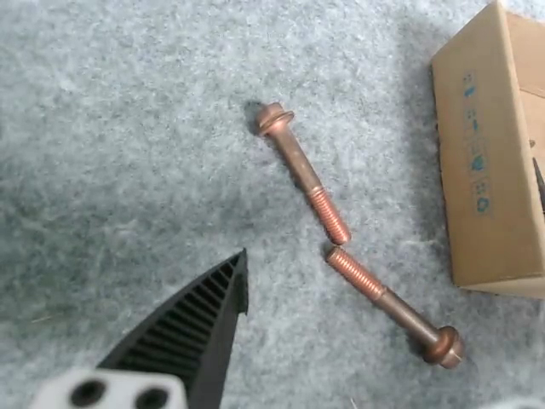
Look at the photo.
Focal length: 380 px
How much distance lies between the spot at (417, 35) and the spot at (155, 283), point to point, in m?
0.239m
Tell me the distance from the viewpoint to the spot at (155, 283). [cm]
15.9cm
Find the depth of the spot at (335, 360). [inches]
6.7in
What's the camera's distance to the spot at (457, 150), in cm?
22.0cm
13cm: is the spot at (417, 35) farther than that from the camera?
yes
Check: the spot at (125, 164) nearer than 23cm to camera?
yes
